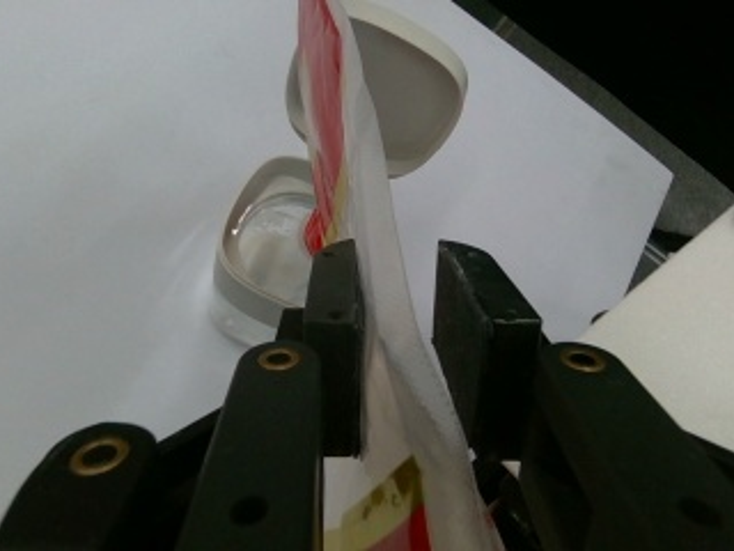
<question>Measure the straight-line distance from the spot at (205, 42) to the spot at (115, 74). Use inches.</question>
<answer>Approx. 2.8 inches</answer>
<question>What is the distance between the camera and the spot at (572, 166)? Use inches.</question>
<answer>Approx. 17.3 inches</answer>
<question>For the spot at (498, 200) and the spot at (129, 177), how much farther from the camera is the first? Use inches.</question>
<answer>Approx. 3.4 inches</answer>
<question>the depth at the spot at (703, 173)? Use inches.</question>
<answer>Approx. 58.7 inches</answer>
